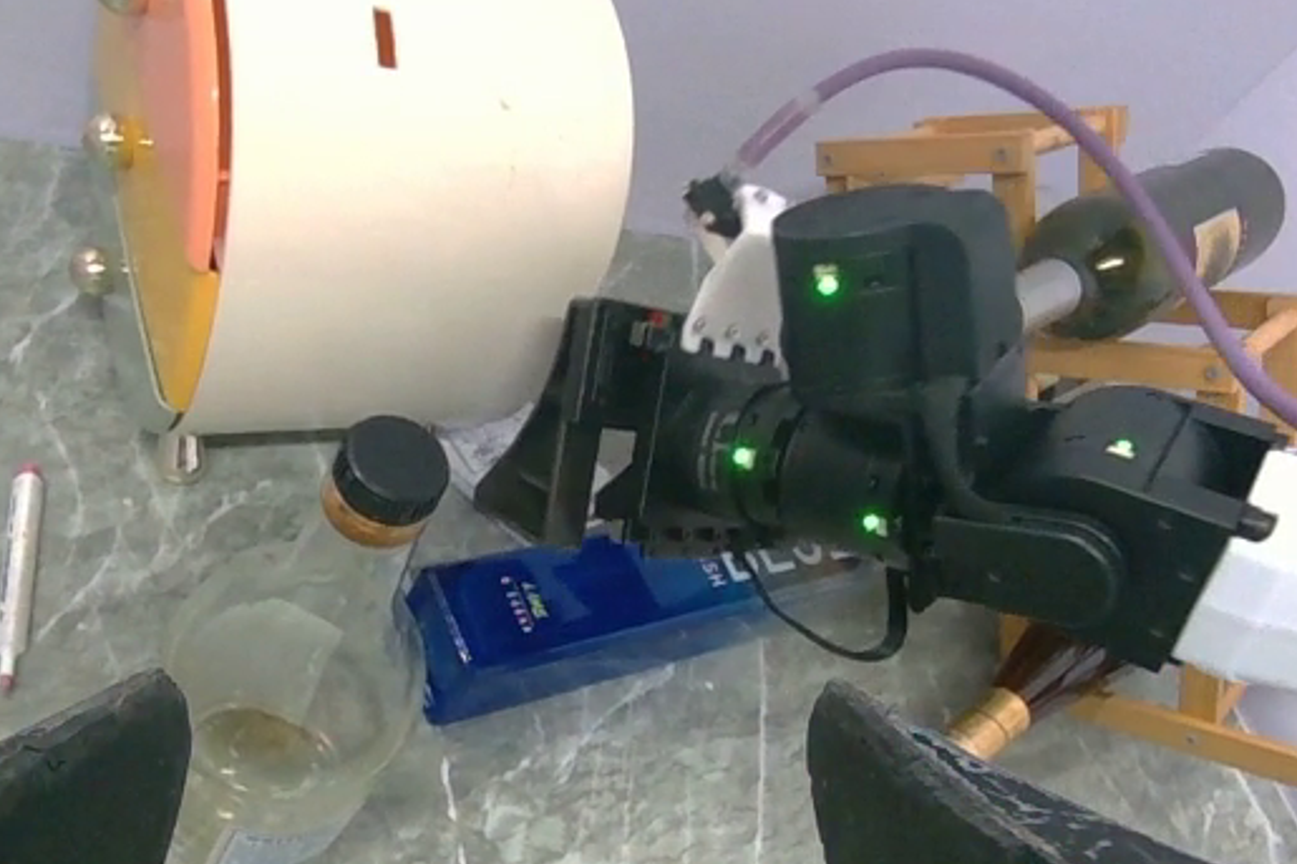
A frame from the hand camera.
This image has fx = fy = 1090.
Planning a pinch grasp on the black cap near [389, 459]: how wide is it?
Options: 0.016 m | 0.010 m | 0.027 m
0.027 m
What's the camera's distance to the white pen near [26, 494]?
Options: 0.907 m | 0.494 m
0.494 m
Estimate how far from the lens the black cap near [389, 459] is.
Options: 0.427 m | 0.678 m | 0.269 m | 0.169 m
0.269 m
